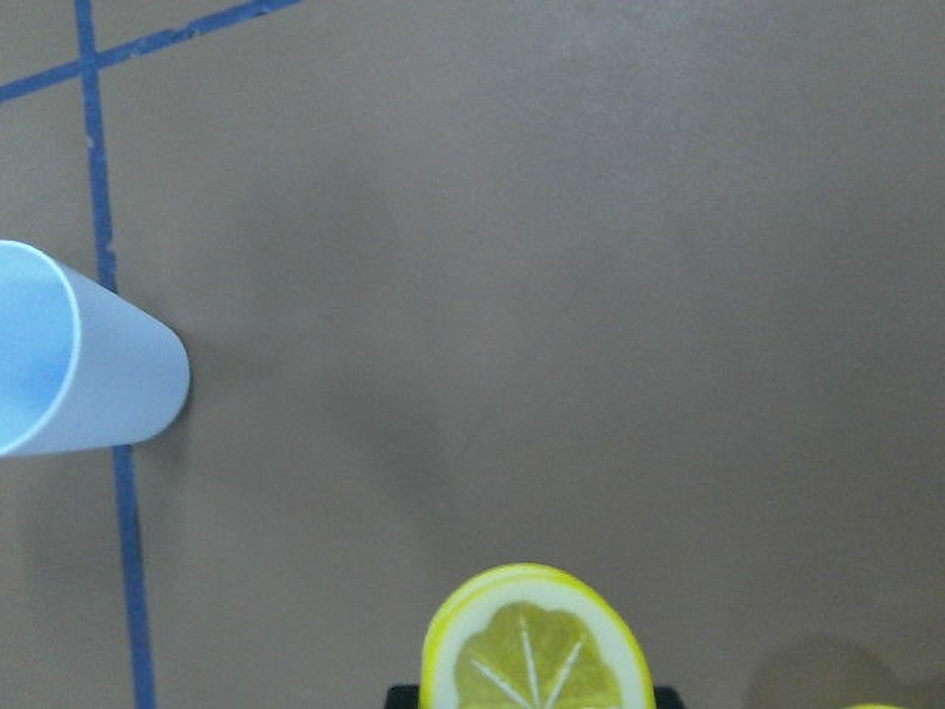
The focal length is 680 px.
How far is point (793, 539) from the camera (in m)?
0.25
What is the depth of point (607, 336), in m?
0.28
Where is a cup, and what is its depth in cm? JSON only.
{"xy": [93, 372], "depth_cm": 23.8}
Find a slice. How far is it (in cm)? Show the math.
Pixel: (523, 638)
Opposite edges: (427, 636), (632, 636)
Apparent size = 632 - 427 = 205 px
Physical size: about 4.0 cm
Depth = focal length * physical size / apparent size = 680 * 4.0 / 205 = 13.3 cm
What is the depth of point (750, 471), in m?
0.26
